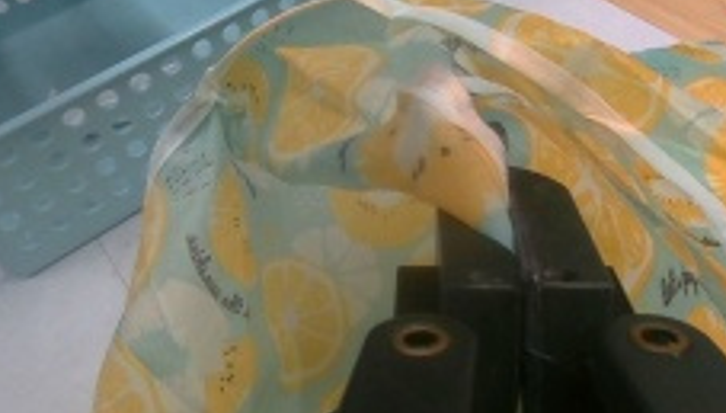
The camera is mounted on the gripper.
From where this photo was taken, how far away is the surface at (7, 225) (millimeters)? About 311 mm.
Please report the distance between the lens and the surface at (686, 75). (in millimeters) About 333 mm.
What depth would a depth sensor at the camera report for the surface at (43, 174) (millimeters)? About 303 mm.
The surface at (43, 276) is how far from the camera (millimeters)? About 339 mm.
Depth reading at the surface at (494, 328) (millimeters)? About 80 mm.
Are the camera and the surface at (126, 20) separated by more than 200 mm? Yes.
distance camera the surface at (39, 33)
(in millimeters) About 456 mm.
